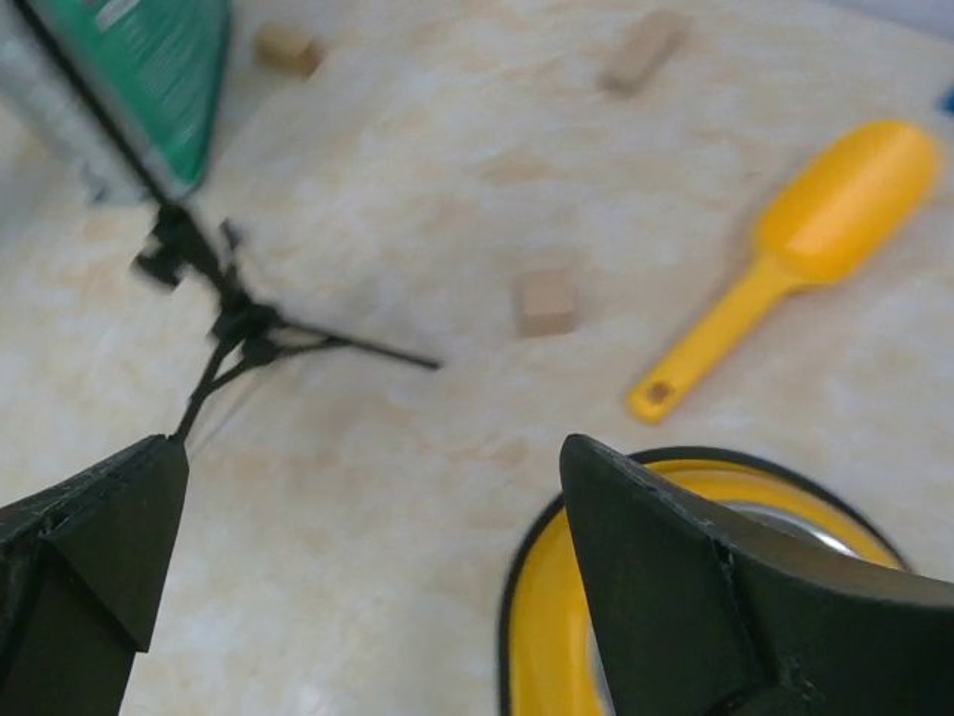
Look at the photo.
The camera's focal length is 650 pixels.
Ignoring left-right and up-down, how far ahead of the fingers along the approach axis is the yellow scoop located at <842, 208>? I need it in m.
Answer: 0.213 m
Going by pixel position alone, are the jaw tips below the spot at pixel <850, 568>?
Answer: no
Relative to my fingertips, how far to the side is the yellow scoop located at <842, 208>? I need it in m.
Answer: right 0.259 m
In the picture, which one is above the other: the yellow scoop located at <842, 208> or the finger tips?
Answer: the yellow scoop located at <842, 208>
